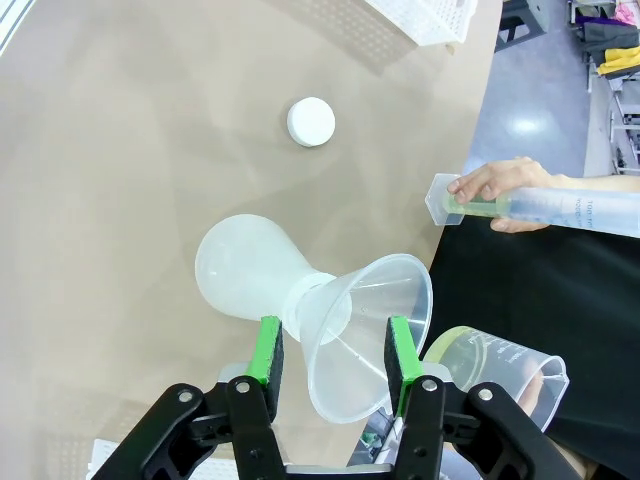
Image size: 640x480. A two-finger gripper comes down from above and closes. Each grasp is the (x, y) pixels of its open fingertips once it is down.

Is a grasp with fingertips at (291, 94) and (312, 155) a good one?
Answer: Yes

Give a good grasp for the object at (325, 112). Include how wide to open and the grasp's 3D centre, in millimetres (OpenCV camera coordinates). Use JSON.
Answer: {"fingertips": [[297, 92], [319, 153]], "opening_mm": 73, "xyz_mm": [-14, -136, 384]}

